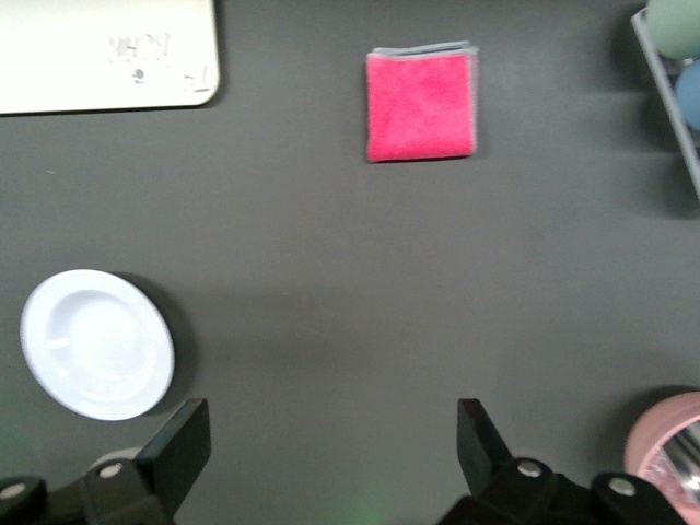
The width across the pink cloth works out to 4.6 inches.
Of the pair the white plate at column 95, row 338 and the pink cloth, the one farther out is the white plate.
